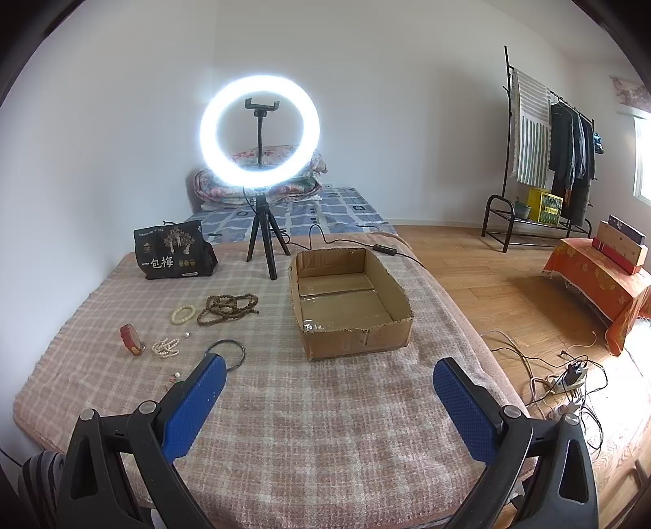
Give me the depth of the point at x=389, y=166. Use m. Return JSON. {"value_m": 1.723}
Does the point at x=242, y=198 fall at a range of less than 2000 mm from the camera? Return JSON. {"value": true}
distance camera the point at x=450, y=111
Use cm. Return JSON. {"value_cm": 146.3}
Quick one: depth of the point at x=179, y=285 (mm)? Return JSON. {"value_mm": 558}
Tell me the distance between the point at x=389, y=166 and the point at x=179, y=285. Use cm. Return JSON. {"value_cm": 169.4}
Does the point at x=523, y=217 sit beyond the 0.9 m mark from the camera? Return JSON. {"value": true}
